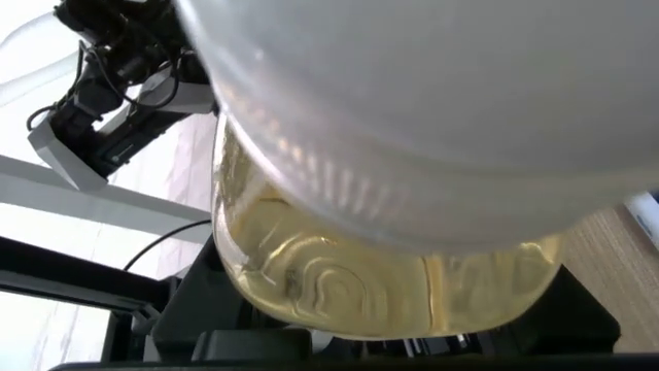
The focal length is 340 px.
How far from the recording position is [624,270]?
28.6cm

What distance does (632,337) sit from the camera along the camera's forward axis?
26.5 centimetres

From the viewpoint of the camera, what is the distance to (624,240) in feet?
0.955
